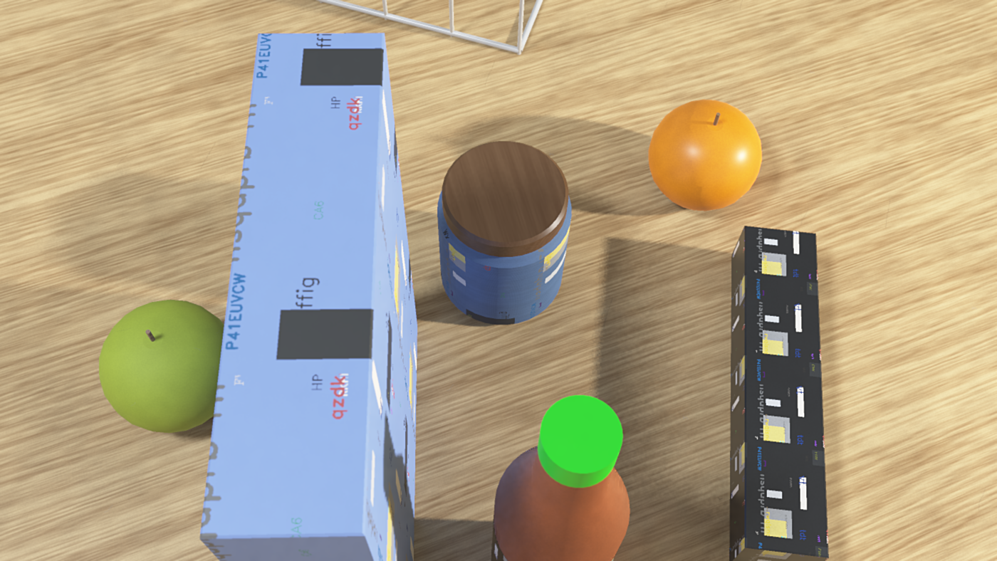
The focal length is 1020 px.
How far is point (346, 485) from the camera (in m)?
0.32
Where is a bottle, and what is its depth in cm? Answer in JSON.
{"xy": [565, 489], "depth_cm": 38.4}
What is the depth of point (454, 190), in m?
0.58
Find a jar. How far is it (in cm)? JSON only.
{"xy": [503, 231], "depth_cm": 56.5}
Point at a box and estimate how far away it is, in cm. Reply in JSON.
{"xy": [317, 319], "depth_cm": 34.8}
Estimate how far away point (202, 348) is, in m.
0.57
